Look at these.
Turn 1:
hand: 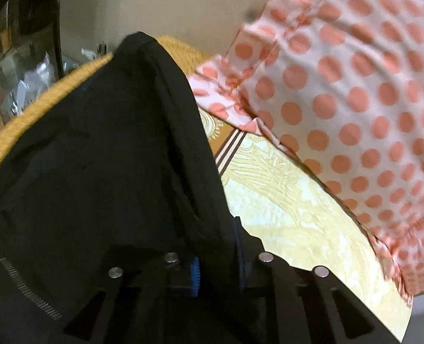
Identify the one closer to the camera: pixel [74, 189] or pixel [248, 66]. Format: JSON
{"result": "pixel [74, 189]"}
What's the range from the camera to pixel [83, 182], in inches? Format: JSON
{"result_in": 5}
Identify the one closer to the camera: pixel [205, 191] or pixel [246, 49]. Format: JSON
{"result": "pixel [205, 191]"}
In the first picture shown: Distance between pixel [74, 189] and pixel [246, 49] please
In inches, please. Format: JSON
{"result_in": 11}
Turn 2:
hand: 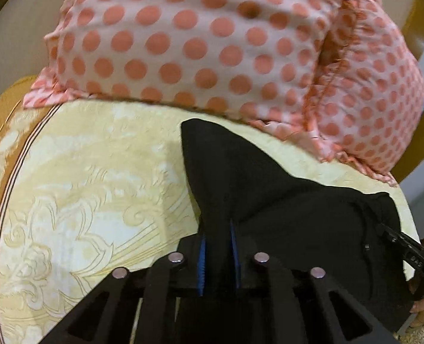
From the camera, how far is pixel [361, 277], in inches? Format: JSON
{"result_in": 5}
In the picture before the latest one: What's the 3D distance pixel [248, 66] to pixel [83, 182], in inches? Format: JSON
{"result_in": 10}
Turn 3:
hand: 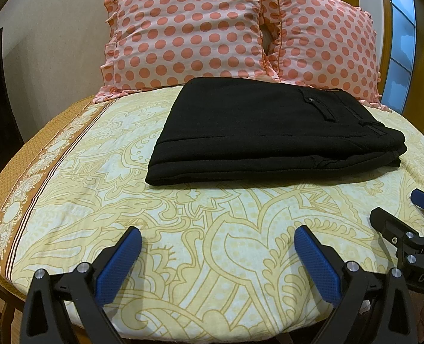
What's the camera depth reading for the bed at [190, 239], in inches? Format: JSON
{"result_in": 4}
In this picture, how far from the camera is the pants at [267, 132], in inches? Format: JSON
{"result_in": 7}
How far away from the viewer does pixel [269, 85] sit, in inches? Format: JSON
{"result_in": 11}
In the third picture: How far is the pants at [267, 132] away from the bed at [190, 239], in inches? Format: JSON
{"result_in": 5}
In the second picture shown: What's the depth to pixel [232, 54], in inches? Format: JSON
{"result_in": 8}
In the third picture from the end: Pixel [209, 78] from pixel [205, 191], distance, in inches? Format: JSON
{"result_in": 7}
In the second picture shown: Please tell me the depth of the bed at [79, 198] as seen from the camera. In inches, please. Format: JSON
{"result_in": 5}
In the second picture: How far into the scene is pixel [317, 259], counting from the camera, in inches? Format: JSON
{"result_in": 5}
